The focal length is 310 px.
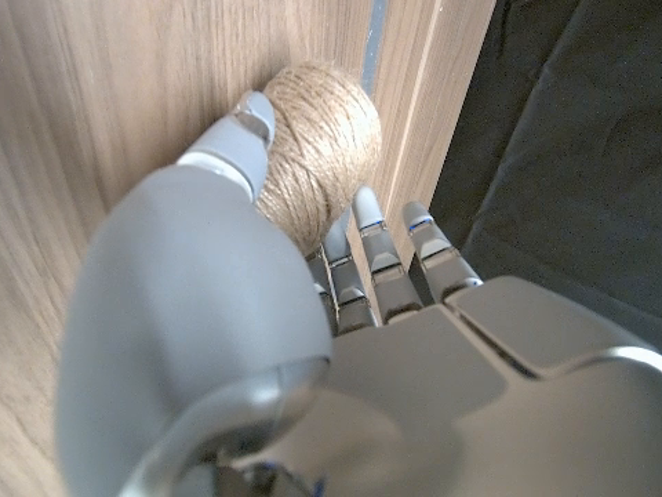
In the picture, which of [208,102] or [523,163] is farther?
[523,163]

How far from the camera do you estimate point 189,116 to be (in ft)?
0.478

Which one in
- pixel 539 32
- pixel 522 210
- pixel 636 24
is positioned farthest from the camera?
pixel 522 210

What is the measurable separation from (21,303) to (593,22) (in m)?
0.533

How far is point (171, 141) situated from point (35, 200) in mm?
58

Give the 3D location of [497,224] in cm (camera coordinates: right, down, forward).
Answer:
(24.4, -3.2, 47.3)

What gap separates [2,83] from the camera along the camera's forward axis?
0.304 ft

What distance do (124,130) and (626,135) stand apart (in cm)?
47.5

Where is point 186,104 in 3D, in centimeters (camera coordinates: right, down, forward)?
(-6.9, -6.3, 14.2)

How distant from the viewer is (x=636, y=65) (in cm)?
34.3

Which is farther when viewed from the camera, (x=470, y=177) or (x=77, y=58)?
(x=470, y=177)

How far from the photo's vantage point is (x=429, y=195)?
50.7 centimetres

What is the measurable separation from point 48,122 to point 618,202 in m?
0.509

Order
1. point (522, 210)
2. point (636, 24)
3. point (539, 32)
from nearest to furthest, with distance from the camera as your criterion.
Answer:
1. point (636, 24)
2. point (539, 32)
3. point (522, 210)

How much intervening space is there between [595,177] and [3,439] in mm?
552

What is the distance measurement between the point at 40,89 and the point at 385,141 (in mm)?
268

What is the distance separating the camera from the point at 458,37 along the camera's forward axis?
356 mm

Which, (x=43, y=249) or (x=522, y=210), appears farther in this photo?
(x=522, y=210)

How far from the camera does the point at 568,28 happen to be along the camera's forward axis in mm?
371

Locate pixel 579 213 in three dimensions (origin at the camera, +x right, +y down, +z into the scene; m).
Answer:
(0.308, -0.040, 0.405)

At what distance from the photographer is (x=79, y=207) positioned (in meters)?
0.123

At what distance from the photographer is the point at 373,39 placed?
9.36 inches

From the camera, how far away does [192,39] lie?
0.134 m
